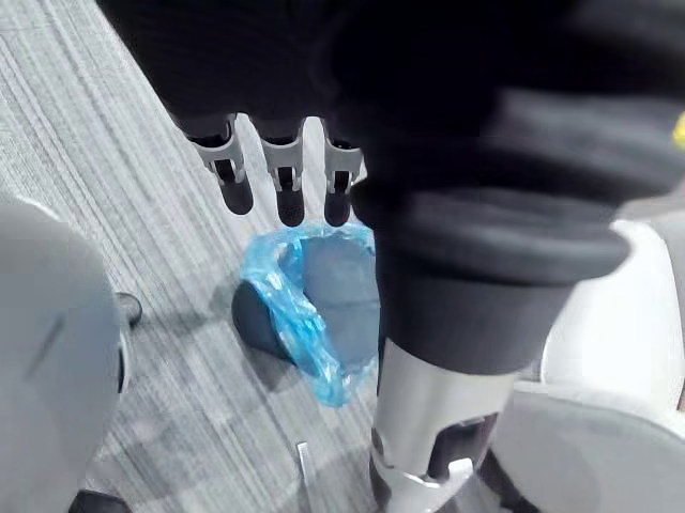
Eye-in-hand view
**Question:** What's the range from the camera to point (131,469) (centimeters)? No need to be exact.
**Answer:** 51 cm

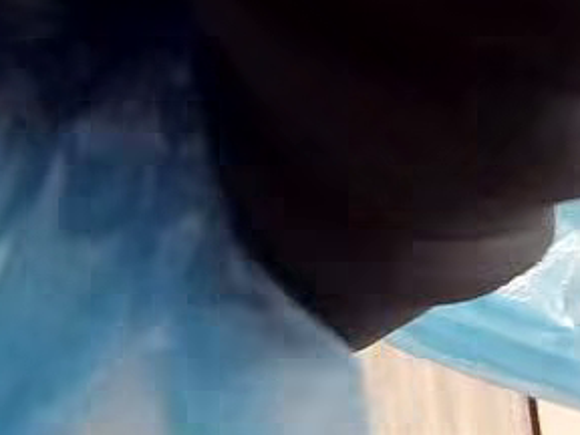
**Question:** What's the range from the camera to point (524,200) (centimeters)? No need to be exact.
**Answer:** 8 cm

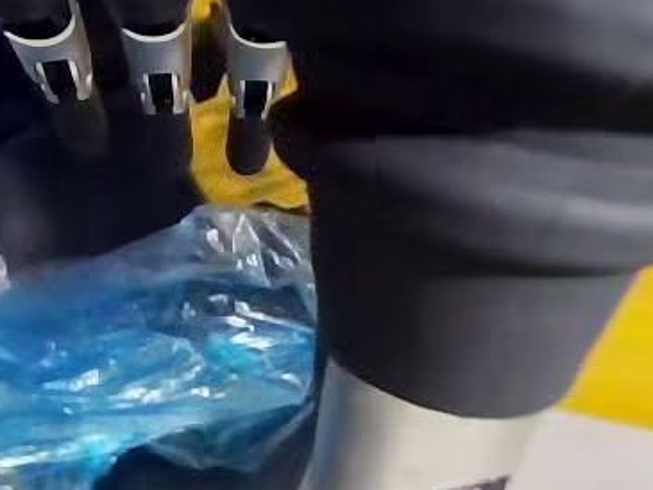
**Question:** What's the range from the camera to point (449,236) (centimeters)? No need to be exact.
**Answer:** 7 cm

